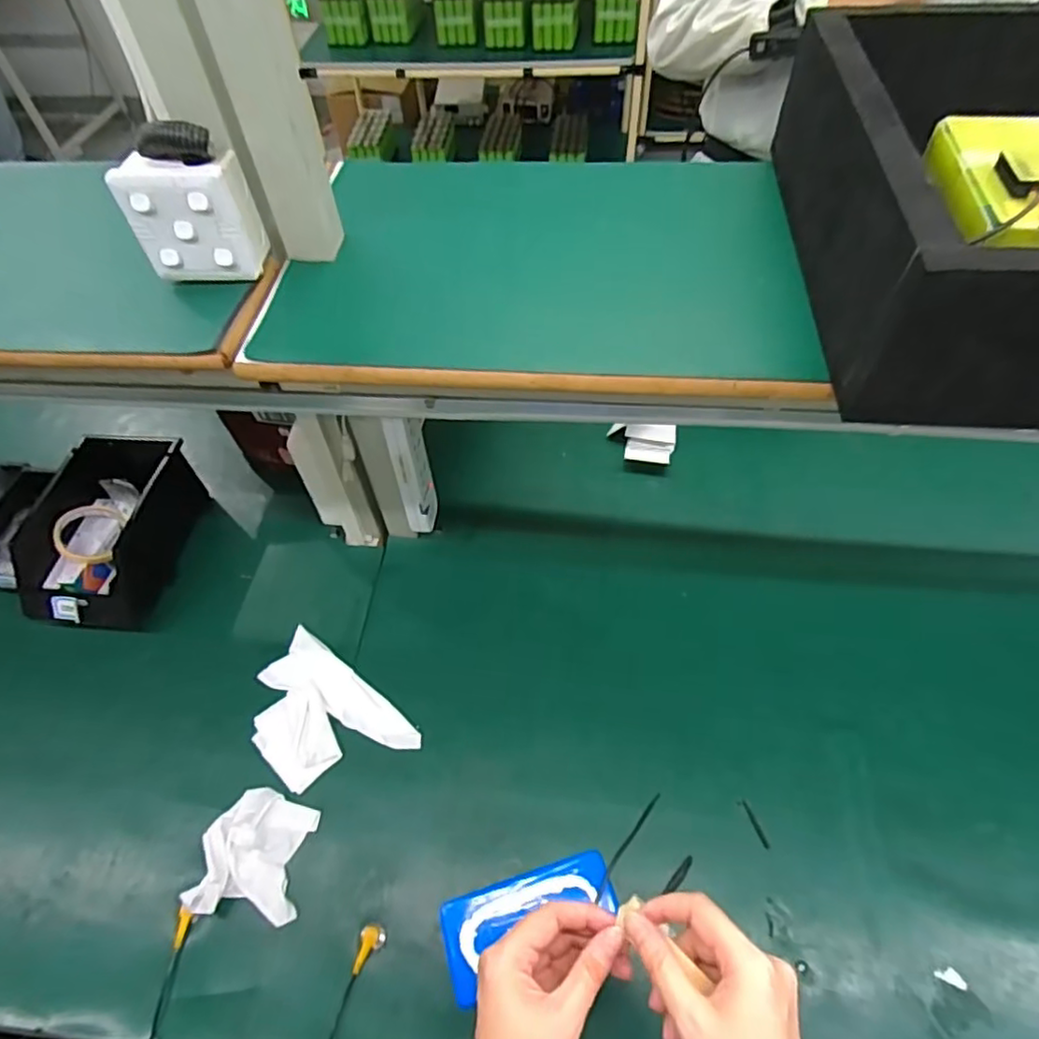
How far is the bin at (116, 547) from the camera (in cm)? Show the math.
Edge pixels: (16, 532), (192, 530)
Actual size ≈ 24.2 cm
Apparent size = √((192 − 16)² + (532 − 530)²) = 176 px
Focal length ≈ 630 px
Depth = focal length × actual size / apparent size = 630 × 24.2 / 176 = 86.6 cm
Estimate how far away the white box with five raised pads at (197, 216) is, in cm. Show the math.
Edge pixels: (107, 171), (261, 274)
Actual size ≈ 14.6 cm
Apparent size = √((261 − 107)² + (274 − 171)²) = 185 px
Depth = focal length × actual size / apparent size = 630 × 14.6 / 185 = 49.7 cm
